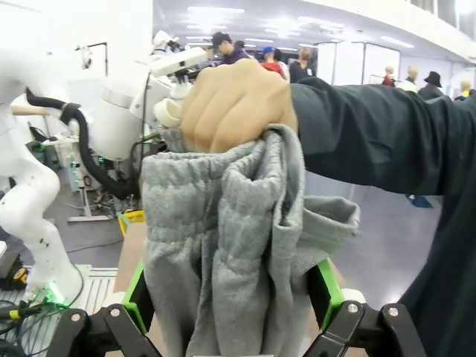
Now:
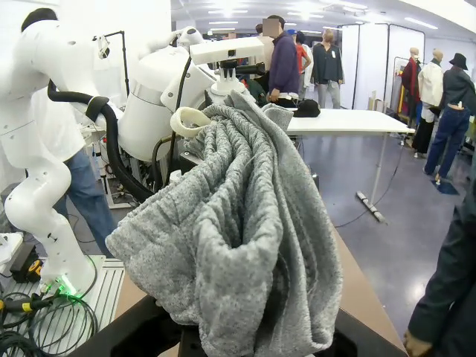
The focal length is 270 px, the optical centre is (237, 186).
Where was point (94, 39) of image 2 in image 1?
[77, 48]
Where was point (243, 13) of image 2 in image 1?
[223, 28]
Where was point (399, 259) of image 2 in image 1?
[374, 270]
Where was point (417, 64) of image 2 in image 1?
[392, 82]
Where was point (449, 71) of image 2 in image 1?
[424, 88]
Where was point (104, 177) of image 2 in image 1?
[82, 188]
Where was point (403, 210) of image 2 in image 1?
[377, 223]
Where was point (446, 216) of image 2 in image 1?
[422, 226]
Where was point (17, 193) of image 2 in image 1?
[10, 198]
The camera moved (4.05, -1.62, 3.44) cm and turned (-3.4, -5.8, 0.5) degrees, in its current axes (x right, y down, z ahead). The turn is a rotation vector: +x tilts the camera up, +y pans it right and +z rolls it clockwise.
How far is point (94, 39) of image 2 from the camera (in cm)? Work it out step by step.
Same point in image 1: (77, 48)
Lens distortion: too large to triangulate
Depth by eye ≈ 196.1 cm
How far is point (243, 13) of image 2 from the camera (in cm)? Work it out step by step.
Same point in image 1: (223, 28)
Lens distortion: too large to triangulate
Depth by eye ≈ 465.6 cm
